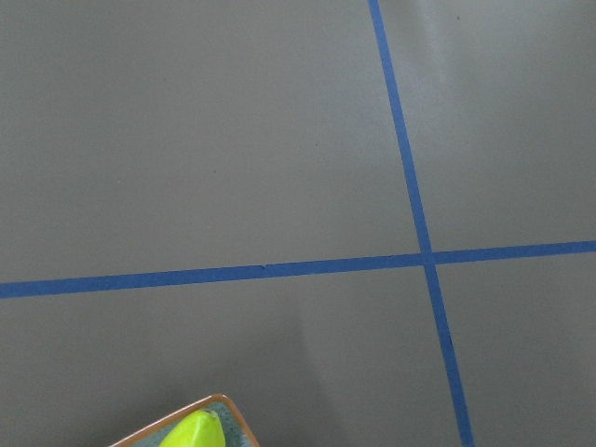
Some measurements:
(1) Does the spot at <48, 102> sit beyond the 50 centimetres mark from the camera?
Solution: No
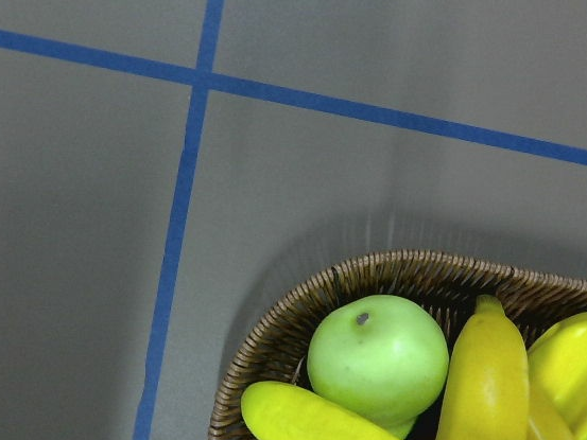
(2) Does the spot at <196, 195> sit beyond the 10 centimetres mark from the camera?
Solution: Yes
